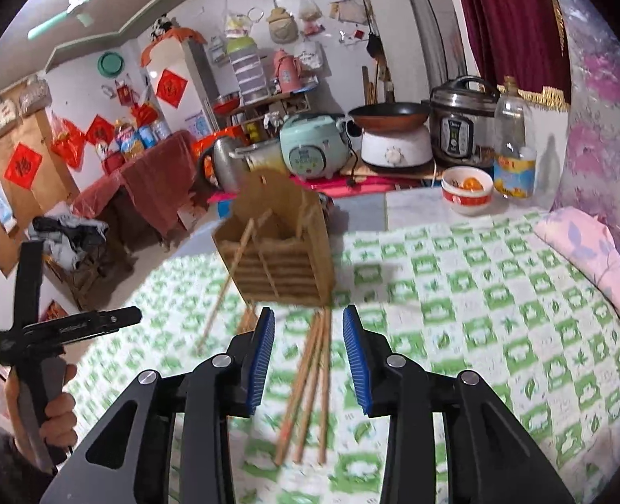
Input: Which would the camera see as farther away: point (321, 267) or point (170, 141)?
Output: point (170, 141)
Input: Which one is more distant from the lens: point (96, 223) or point (293, 164)?
Output: point (96, 223)
Input: Is point (334, 73) or is point (452, 113) the farther one from the camera?
Output: point (334, 73)
Input: Estimate depth: point (229, 100).
Output: approx. 5.3 feet
